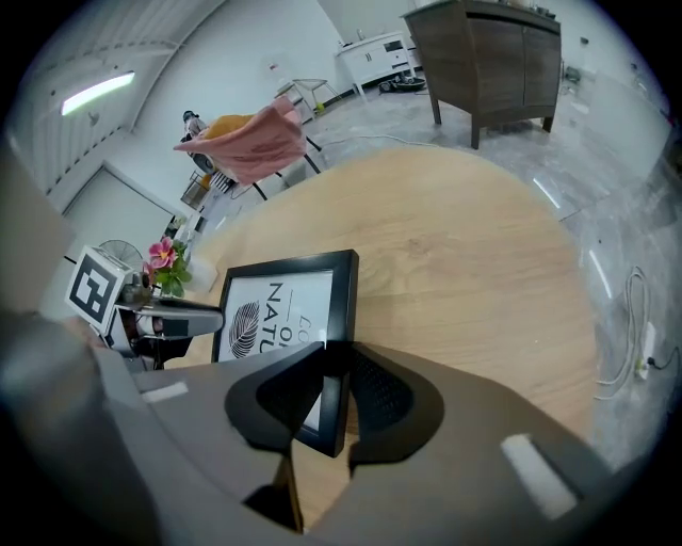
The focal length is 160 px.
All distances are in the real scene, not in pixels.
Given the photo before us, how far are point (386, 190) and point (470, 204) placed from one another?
0.306 feet

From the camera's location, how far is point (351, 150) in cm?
110.8

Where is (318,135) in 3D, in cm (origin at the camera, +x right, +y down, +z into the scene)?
(-25.9, -158.3, 160.4)

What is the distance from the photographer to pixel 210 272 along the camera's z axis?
0.930ft

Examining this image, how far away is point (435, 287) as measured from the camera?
119mm

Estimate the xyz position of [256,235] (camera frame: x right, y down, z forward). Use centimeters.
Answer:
(-15.6, -6.2, 27.9)

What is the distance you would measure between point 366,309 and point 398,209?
10.9cm

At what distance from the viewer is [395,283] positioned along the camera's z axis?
0.14m

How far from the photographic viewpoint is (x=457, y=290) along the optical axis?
110 mm

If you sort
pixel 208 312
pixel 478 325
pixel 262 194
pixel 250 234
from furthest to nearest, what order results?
pixel 262 194 → pixel 250 234 → pixel 208 312 → pixel 478 325

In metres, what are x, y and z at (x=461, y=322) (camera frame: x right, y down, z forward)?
(0.091, 0.041, 0.100)

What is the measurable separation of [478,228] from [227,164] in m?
1.35

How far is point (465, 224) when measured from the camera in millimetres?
123

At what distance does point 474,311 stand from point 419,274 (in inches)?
2.09

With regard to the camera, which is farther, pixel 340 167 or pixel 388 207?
pixel 340 167

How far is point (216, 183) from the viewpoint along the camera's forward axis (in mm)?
2653

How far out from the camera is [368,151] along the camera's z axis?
0.99 meters

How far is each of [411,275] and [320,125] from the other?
2.61 m

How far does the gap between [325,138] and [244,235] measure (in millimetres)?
1765

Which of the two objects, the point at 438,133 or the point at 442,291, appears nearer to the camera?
the point at 442,291

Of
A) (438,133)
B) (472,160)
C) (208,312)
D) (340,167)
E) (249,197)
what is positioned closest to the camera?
(472,160)

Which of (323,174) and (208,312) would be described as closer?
(208,312)

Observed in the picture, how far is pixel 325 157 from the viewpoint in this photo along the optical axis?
1244 mm
